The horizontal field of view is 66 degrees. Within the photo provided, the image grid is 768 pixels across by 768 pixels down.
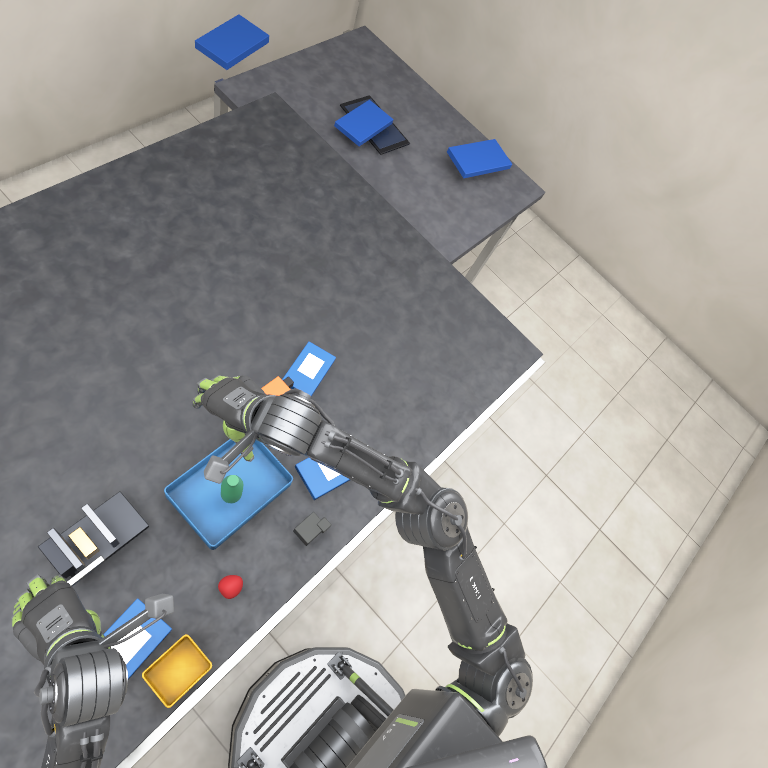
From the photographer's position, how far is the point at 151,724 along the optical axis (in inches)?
42.13

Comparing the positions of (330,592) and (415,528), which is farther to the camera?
(330,592)

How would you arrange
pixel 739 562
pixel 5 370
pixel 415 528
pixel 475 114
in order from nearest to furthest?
pixel 415 528 < pixel 5 370 < pixel 739 562 < pixel 475 114

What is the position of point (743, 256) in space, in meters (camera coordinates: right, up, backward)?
(1.512, 0.536, -2.473)

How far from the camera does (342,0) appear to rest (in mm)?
2995

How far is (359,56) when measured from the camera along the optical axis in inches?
84.56

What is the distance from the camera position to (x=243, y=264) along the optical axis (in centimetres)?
153.9

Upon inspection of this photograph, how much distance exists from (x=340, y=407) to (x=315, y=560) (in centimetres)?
36.7

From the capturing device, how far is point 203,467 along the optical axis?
50.51 inches

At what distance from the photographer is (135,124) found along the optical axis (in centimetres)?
263.3

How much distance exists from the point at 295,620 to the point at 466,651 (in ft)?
3.775

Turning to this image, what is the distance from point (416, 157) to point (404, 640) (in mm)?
1649

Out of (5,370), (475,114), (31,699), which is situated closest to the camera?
(31,699)

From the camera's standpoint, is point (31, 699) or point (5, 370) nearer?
point (31, 699)

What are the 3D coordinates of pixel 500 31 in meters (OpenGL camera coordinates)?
(0.525, 1.589, -2.651)

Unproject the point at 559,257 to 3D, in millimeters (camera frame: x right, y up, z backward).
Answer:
(894, 644, -2995)

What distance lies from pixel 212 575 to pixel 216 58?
160.1 cm

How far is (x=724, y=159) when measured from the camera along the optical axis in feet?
7.586

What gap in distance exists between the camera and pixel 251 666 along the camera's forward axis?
1859 millimetres

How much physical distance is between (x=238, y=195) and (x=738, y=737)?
76.40 inches

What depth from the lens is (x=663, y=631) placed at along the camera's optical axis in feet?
7.138

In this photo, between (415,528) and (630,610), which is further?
(630,610)

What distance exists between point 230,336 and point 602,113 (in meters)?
2.016
